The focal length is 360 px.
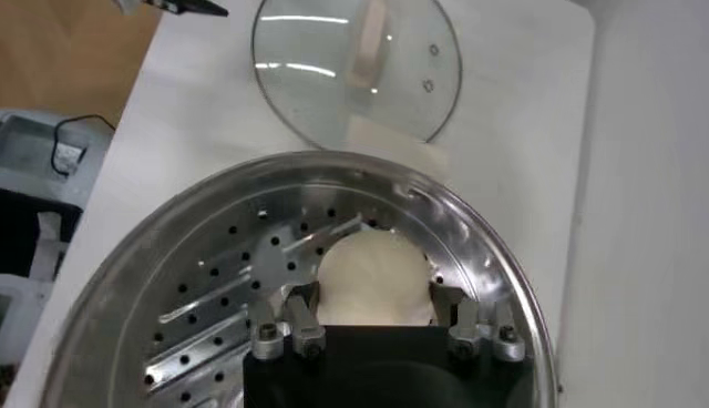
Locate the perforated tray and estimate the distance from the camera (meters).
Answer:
(212, 320), 0.263 meters

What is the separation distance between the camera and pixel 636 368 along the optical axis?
38.4cm

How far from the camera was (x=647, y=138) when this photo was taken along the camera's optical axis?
443 millimetres

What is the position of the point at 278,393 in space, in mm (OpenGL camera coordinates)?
(-27, -64, -124)

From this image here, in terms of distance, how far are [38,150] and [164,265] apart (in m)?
0.939

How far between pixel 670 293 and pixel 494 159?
9.50 inches

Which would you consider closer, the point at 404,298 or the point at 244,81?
the point at 404,298

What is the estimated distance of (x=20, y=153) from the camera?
2.896ft

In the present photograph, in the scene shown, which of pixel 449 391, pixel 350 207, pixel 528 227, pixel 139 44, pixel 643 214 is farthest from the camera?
pixel 139 44

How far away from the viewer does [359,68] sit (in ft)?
1.441

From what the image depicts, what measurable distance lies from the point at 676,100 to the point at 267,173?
475 millimetres

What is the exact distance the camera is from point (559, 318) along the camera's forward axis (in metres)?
0.483

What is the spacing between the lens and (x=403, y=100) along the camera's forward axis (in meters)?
0.482

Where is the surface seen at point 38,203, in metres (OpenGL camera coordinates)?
(-0.684, 0.005, -0.767)

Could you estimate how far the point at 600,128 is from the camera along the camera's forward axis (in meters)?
0.520

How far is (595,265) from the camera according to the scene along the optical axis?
46.7 centimetres

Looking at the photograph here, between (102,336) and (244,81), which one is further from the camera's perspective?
(244,81)

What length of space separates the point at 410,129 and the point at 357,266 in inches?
11.41
